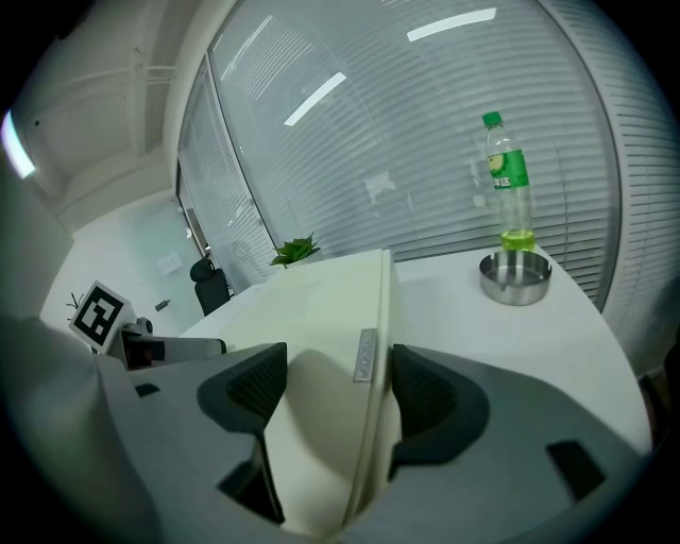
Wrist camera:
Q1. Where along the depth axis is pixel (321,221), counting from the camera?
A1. Approx. 47.8 cm.

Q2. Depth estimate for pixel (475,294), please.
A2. Approx. 17.8 cm.

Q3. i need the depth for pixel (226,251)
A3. Approx. 97.8 cm.

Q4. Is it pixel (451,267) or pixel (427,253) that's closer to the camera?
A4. Pixel (451,267).

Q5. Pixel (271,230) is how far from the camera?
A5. Approx. 61.5 cm.

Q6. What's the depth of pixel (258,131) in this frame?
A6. Approx. 42.3 cm.

